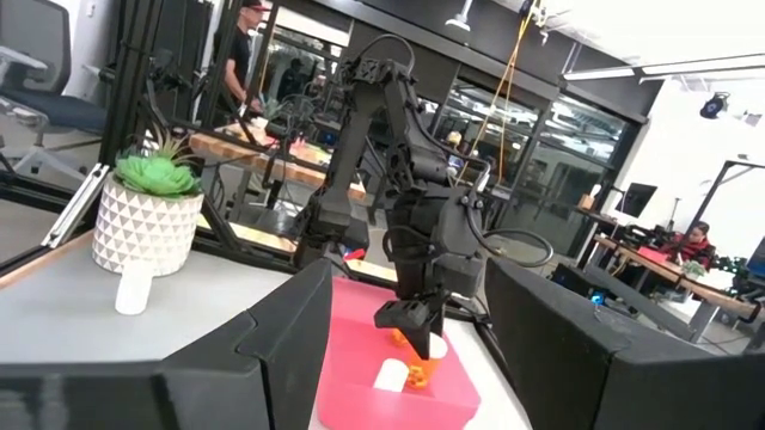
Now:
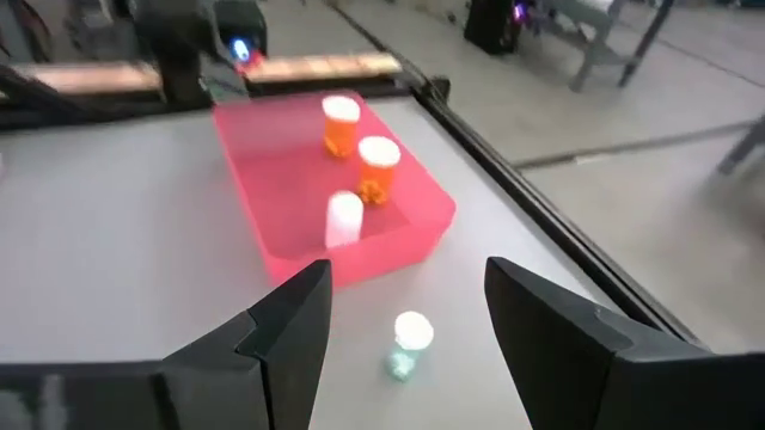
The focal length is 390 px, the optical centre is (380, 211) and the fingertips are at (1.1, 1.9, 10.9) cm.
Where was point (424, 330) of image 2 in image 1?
out of view
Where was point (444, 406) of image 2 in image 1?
out of view
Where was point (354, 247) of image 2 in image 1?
[393, 394]
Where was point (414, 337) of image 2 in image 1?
out of view
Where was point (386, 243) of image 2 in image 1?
[418, 403]
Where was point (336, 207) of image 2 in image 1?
[389, 364]
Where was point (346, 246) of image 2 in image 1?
[387, 391]
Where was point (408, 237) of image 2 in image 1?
[436, 407]
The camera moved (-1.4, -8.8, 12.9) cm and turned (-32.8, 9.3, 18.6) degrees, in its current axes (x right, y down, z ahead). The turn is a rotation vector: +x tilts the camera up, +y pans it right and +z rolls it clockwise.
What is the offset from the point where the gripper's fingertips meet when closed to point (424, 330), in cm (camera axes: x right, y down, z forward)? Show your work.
In image 1: out of view, so can't triangulate
Depth ≈ 27.7 cm
Right of the camera = (x − centre x) × depth / focal length = (424 − 380) × 27.7 / 390 = 3.1 cm
Down from the camera = (y − centre y) × depth / focal length = (330 − 211) × 27.7 / 390 = 8.5 cm
Offset = (right, down, depth) − fingertips = (3.1, 8.5, 27.7) − (1.1, 1.9, 10.9) = (2.0, 6.6, 16.8) cm
Would the fingertips close on that exact spot? no
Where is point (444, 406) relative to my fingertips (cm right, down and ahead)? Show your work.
In image 1: out of view, so can't triangulate
Depth ≈ 29.5 cm
Right of the camera ≈ 4.9 cm
Down from the camera ≈ 14.9 cm
Offset = (right, down, depth) − fingertips = (4.9, 14.9, 29.5) − (1.1, 1.9, 10.9) = (3.8, 13.0, 18.6) cm
Would the fingertips close on that exact spot? no
